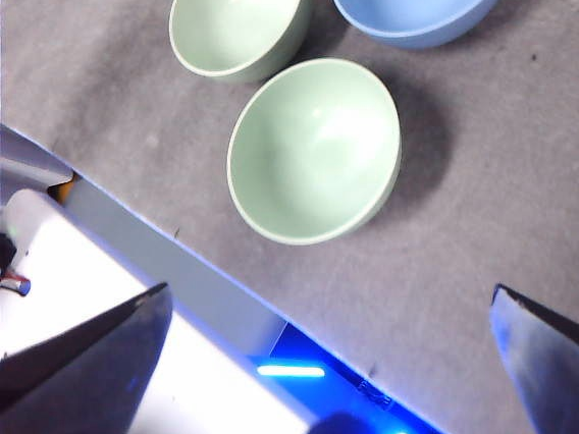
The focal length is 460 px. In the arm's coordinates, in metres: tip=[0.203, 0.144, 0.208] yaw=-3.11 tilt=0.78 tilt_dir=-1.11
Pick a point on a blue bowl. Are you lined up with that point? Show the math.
Blue bowl: at (406, 4)
Going straight down, the gripper lands at: (443, 332)
Error right in the picture ≈ -0.010 m
Error up in the picture ≈ 0.261 m
Picture right, in the arm's axes = (cos(yaw), sin(yaw)) = (cos(-3.11), sin(-3.11)) = (-1.000, -0.032)
Picture up, in the arm's axes = (-sin(yaw), cos(yaw)) = (0.032, -1.000)
Move = error right × picture right + error up × picture up = -0.010 × (-1.000, -0.032) + 0.261 × (0.032, -1.000) = (0.018, -0.261) m
Target = tip + move = (0.203, 0.144) + (0.018, -0.261) = (0.221, -0.117) m
Length of the move = √(0.018² + (-0.261)²) = 0.262 m
Lined up (within 0.02 m)? 0.262 ≥ 0.02, so no
